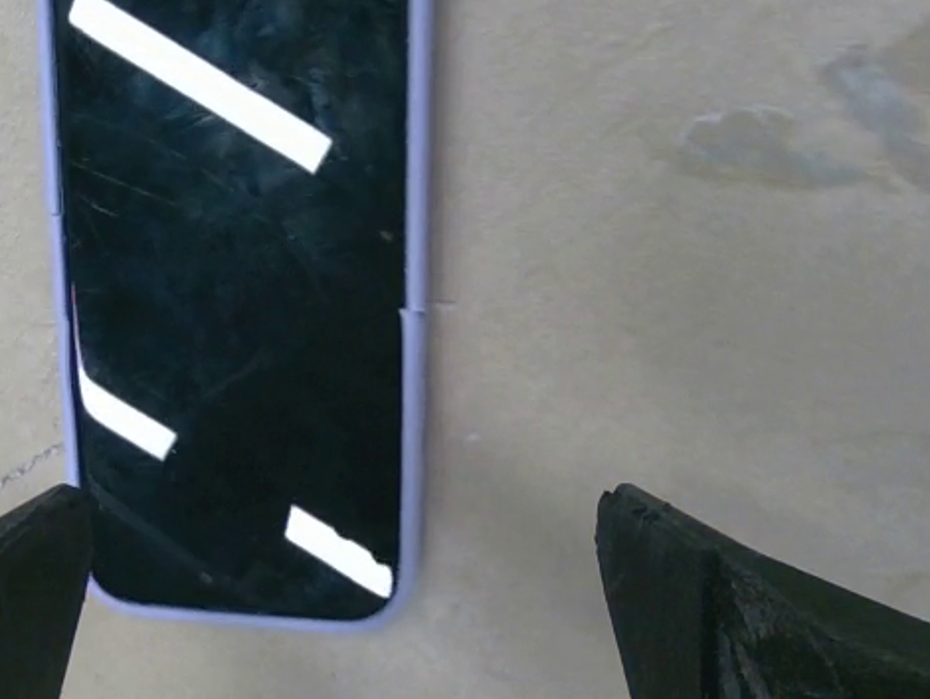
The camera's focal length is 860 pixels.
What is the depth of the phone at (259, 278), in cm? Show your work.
Physical size ≈ 7.7 cm
Edge pixels: (56, 278), (428, 278)
Apparent size = 428 − 56 = 372 px
Depth = focal length × physical size ÷ apparent size = 860 × 7.7 ÷ 372 = 17.8 cm
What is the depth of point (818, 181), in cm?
15.8
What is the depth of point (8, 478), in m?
0.20
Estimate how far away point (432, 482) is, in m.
0.18
